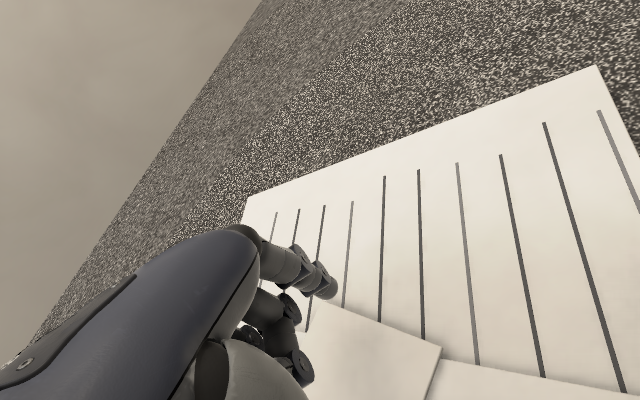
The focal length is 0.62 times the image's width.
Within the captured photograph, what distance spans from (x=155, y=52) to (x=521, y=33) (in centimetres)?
97.8

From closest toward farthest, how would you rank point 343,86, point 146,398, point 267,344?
point 146,398 → point 267,344 → point 343,86

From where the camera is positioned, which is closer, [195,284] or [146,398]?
[146,398]

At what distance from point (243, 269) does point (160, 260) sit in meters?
0.023

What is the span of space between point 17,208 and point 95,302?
0.959 meters

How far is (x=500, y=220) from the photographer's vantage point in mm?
232

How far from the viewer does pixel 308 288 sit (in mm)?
195

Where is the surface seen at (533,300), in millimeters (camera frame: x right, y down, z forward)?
(105, 50, 198)

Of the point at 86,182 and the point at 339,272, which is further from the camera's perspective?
the point at 86,182

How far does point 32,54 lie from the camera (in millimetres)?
864

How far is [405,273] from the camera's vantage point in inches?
9.88

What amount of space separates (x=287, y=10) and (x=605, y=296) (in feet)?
2.135

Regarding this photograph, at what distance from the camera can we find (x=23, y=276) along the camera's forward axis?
0.866 metres

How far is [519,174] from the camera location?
0.792 ft

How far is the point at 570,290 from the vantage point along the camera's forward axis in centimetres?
19.1

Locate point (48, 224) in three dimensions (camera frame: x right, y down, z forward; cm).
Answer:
(-60.6, 5.5, 89.5)

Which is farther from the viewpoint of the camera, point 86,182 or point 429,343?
point 86,182

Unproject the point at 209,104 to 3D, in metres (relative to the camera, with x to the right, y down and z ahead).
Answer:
(-0.182, -0.157, 0.659)

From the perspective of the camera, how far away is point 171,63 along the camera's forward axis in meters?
1.082

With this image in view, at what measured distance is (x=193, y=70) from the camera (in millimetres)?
1127

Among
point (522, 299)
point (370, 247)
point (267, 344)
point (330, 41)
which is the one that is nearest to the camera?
point (267, 344)

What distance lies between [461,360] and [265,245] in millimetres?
124

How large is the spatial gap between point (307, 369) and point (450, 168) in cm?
17.4
